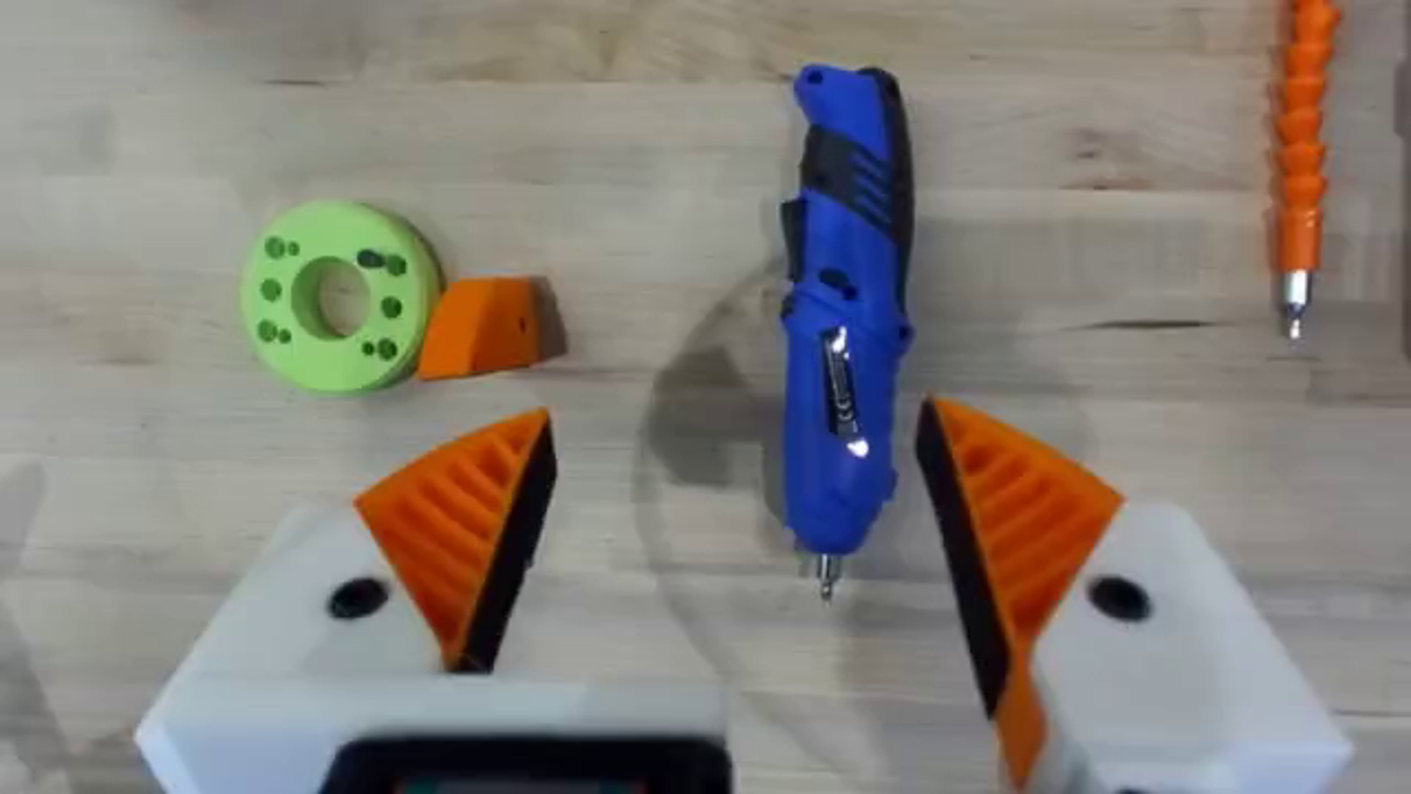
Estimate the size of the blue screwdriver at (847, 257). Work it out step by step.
Actual span ≈ 19.7 cm
Opposite edges: (847, 71), (847, 554)
Span in pixels = 554 - 71 = 483 px
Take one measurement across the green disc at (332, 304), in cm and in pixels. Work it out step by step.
Actual span ≈ 8.7 cm
Opposite edges: (304, 387), (366, 208)
Span in pixels = √((366 - 304)² + (387 - 208)²) = 189 px
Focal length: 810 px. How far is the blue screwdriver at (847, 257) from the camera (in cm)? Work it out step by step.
Depth = focal length · actual span / span in pixels = 810 · 19.7 / 483 = 33.0 cm
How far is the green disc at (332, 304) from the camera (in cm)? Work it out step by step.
Depth = focal length · actual span / span in pixels = 810 · 8.7 / 189 = 37.3 cm
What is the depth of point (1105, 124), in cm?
35.0
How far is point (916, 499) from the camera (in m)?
0.370
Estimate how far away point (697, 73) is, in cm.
36.3
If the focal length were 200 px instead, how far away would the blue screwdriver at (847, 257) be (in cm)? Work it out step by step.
Depth = focal length · actual span / span in pixels = 200 · 19.7 / 483 = 8.2 cm
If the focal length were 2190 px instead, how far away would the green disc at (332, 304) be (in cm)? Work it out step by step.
Depth = focal length · actual span / span in pixels = 2190 · 8.7 / 189 = 100.8 cm
